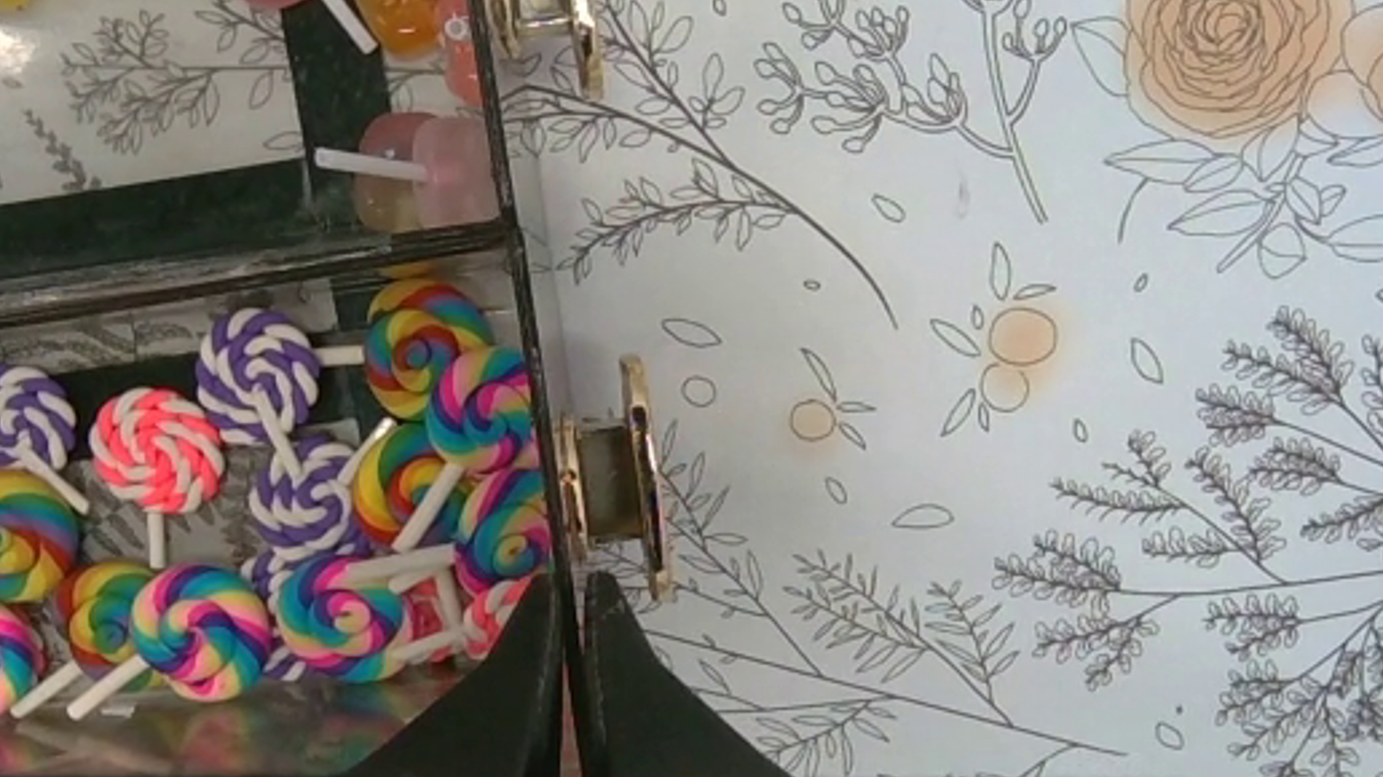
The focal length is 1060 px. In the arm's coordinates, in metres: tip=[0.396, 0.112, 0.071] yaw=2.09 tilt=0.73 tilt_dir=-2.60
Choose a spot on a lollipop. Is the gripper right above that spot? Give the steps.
Lollipop: pixel (14, 529)
Where the gripper would land: (587, 518)
Offset right in the picture ≈ -0.105 m
Offset up in the picture ≈ 0.001 m
Picture right, in the arm's axes = (cos(yaw), sin(yaw)) = (cos(2.09), sin(2.09)) = (-0.496, 0.868)
Picture up, in the arm's axes = (-sin(yaw), cos(yaw)) = (-0.868, -0.496)
Move = offset right · picture right + offset up · picture up = -0.105 · (-0.496, 0.868) + 0.001 · (-0.868, -0.496) = (0.051, -0.092) m
Goal = tip + move = (0.396, 0.112) + (0.051, -0.092) = (0.447, 0.020) m
Distance to move = √(0.051² + (-0.092)²) = 0.105 m
Lined up (within 0.02 m)? 0.105 ≥ 0.02, so no
